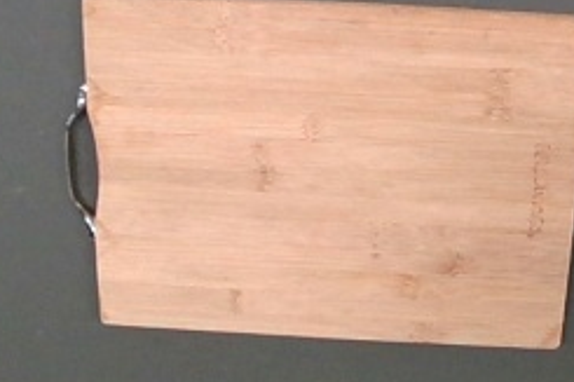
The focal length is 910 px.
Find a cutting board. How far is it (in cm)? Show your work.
Pixel: (324, 169)
Opposite edges: (321, 335), (339, 2)
Span in pixels = √((339 − 321)² + (335 − 2)²) = 333 px
Actual span ≈ 23.7 cm
Depth = focal length × actual span / span in pixels = 910 × 23.7 / 333 = 64.8 cm
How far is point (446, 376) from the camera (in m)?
0.67
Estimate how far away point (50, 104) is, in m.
0.62
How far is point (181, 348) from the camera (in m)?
0.66
